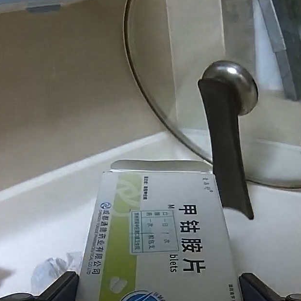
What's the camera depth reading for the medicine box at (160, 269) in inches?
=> 5.0 inches
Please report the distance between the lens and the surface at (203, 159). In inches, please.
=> 20.9 inches
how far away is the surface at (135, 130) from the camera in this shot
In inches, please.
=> 21.1 inches
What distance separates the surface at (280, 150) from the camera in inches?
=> 18.3 inches
